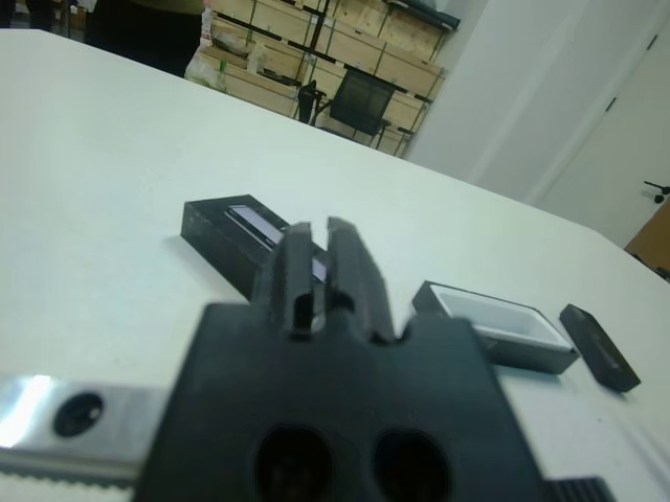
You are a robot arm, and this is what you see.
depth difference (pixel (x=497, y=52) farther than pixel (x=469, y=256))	2.048m
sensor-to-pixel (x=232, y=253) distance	0.177m
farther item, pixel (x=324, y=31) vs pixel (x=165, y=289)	pixel (x=324, y=31)
